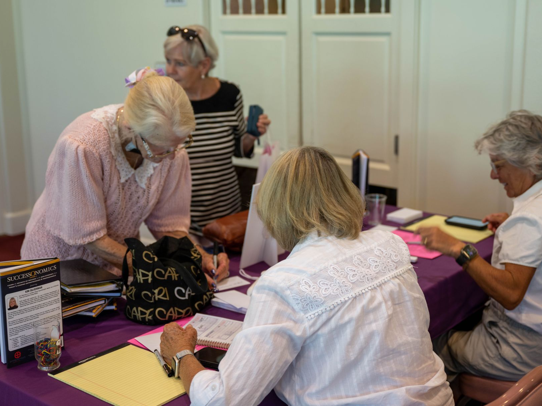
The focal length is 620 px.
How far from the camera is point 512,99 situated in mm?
2925

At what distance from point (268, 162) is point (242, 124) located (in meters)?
0.40

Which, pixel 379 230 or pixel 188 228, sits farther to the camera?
pixel 188 228

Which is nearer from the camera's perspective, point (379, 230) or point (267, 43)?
point (379, 230)

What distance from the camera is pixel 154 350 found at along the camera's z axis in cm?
162

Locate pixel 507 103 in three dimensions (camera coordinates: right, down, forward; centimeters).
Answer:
(113, -47, 296)

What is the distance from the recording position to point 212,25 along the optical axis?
3.93m

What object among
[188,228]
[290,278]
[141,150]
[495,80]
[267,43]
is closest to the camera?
[290,278]

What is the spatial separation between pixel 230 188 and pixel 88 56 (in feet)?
7.26

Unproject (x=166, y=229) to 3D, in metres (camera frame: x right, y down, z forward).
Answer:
(-0.40, 0.10, 2.37)

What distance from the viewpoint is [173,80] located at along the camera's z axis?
2.04 m

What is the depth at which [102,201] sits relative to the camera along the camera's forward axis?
207 cm

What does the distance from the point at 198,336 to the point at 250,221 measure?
57 centimetres

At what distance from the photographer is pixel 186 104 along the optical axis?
204 centimetres

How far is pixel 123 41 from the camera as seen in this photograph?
14.1 ft

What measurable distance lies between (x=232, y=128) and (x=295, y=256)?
1600 mm

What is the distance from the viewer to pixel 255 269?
2.28 metres

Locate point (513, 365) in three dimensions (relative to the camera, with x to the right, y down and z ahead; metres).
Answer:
(0.82, 0.55, 2.10)

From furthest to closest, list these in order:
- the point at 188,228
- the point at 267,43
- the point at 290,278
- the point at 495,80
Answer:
the point at 267,43, the point at 495,80, the point at 188,228, the point at 290,278

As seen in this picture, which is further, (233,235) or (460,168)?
(460,168)

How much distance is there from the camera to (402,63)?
3.22m

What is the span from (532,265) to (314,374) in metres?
0.95

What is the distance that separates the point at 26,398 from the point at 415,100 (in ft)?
8.01
